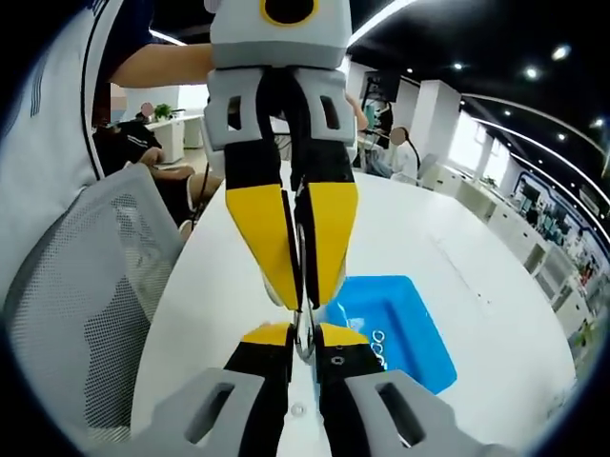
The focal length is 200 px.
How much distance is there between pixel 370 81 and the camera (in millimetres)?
1517

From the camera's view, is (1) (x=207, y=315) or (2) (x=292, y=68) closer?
(2) (x=292, y=68)

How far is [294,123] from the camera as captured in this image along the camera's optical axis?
9.4cm

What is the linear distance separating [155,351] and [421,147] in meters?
4.458

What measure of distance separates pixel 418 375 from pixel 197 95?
504.9cm

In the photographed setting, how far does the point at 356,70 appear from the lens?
314.5cm

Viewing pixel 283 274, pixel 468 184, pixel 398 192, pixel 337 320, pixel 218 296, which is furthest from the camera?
pixel 468 184

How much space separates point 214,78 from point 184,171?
38.28 inches

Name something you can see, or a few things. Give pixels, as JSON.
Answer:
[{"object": "tweezers", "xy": [302, 309]}]

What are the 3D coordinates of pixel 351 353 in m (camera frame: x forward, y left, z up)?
(0.074, -0.019, -0.052)

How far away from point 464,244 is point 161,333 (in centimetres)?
76.0

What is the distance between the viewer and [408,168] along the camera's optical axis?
2003mm

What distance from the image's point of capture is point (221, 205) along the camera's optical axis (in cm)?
42.8

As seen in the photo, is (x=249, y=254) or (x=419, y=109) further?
(x=419, y=109)

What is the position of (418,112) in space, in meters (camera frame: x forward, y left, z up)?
(3.268, -2.396, 2.578)

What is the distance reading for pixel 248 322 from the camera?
220mm

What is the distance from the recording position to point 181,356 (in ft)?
0.518

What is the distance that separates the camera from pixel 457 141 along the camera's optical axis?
335.5cm
